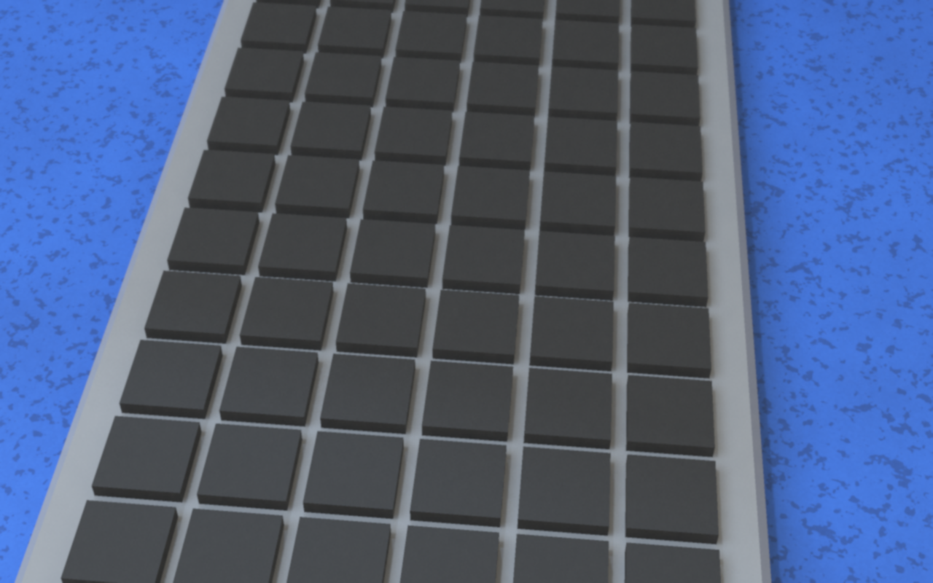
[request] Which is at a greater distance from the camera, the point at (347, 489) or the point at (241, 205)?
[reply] the point at (241, 205)
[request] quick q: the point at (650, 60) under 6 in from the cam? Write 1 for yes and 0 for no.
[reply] 0
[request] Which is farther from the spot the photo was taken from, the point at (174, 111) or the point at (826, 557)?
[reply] the point at (174, 111)
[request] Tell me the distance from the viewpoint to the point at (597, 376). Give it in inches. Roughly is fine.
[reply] 10 in
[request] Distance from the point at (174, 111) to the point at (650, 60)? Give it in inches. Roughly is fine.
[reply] 5 in
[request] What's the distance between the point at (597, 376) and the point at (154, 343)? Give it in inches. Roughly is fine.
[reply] 3 in
